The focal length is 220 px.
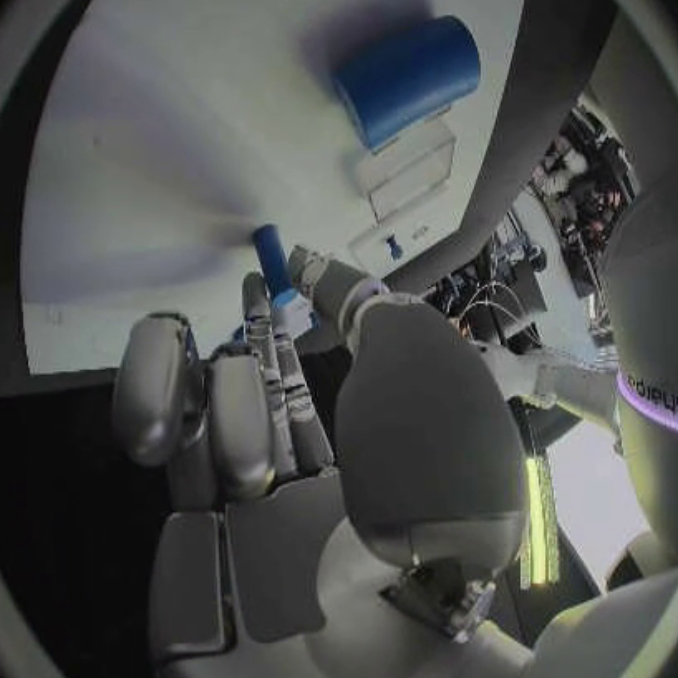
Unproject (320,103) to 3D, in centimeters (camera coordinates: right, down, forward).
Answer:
(-0.9, -8.7, 8.2)

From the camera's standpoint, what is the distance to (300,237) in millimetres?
168

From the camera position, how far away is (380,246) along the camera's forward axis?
0.238 meters

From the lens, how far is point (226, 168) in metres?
0.087

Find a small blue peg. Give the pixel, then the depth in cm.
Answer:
[272, 259], 12.2 cm

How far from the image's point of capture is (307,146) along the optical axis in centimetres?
10.0

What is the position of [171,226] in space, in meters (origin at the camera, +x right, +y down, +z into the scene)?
(-0.088, -0.048, 0.092)

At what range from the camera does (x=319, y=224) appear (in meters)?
0.164

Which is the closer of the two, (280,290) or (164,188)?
(164,188)

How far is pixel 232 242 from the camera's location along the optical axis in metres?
0.132

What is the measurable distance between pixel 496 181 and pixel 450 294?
1.291 metres

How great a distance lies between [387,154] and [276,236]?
7.7cm

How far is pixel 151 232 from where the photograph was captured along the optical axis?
0.087m

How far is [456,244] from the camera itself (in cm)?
40.5

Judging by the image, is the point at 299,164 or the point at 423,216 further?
the point at 423,216

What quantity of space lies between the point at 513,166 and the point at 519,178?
6.9cm
